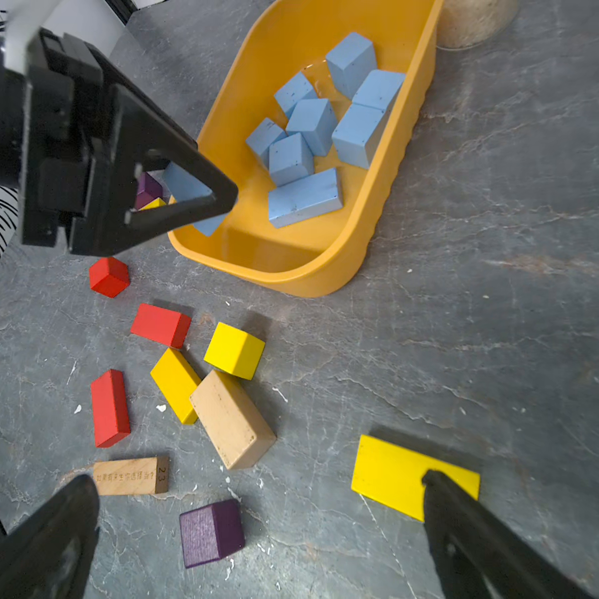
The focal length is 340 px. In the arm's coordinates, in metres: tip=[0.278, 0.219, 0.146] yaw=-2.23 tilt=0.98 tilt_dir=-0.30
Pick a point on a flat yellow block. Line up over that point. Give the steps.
Flat yellow block: at (392, 472)
Spot straight below the gripper: (359, 476)
Error right in the image ≈ 0.018 m
Error up in the image ≈ 0.003 m
Image right, in the arm's axes = (cos(yaw), sin(yaw)) = (cos(-2.23), sin(-2.23)) = (-0.612, -0.790)
Image up, in the arm's axes = (-sin(yaw), cos(yaw)) = (0.790, -0.612)
Move = error right * image right + error up * image up = 0.018 * (-0.612, -0.790) + 0.003 * (0.790, -0.612) = (-0.009, -0.016) m
Goal = tip + move = (0.278, 0.219) + (-0.009, -0.016) = (0.269, 0.203) m
Length of the move = sqrt((-0.009)^2 + (-0.016)^2) = 0.018 m
Lined up to begin with (within 0.02 m)? 0.018 < 0.02, so yes
